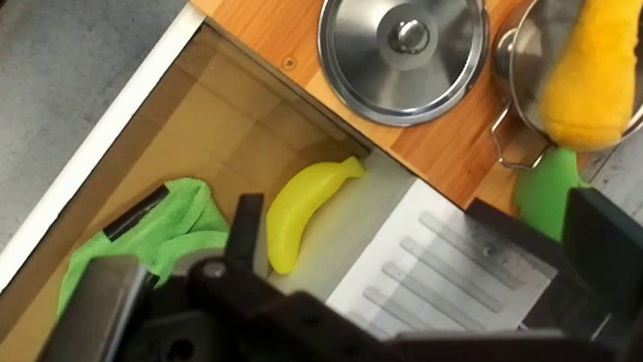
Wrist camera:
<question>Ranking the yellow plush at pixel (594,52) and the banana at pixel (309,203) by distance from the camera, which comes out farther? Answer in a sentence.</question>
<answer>The banana is further away.</answer>
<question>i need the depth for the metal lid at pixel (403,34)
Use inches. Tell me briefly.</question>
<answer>Close to 11.5 in.</answer>
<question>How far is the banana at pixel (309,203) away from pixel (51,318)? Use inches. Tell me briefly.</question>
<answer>Around 7.5 in, point to point.</answer>
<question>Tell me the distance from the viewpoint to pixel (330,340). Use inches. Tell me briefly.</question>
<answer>3.4 in, roughly.</answer>
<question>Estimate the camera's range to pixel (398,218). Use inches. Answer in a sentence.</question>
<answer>Its depth is about 12.7 in.</answer>
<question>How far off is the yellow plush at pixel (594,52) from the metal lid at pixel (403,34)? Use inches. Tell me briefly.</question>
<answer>About 3.9 in, straight-line.</answer>
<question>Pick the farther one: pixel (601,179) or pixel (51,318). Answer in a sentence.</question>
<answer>It would be pixel (51,318).</answer>
